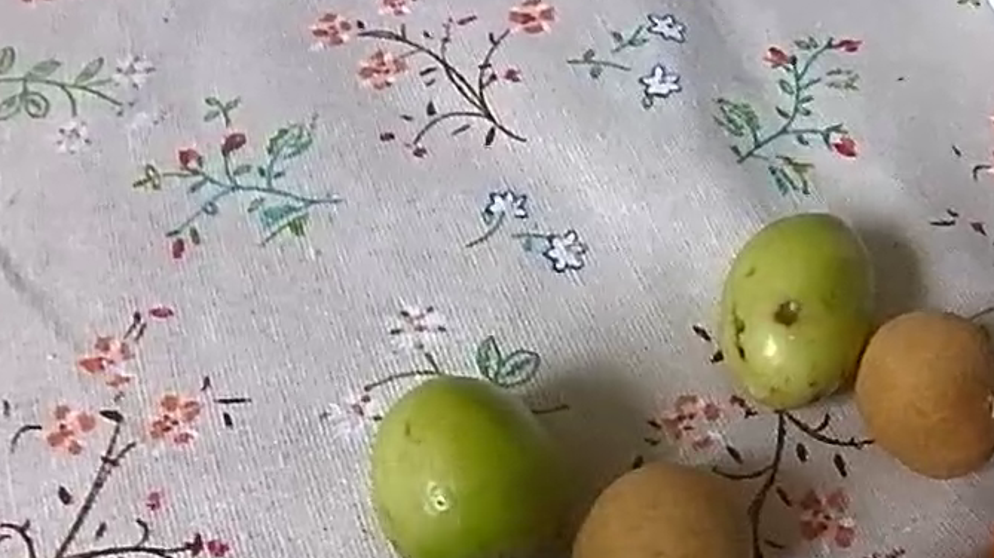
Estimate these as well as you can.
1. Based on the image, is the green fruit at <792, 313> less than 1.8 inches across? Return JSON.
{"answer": true}
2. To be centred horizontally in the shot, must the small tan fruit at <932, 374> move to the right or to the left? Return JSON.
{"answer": "left"}
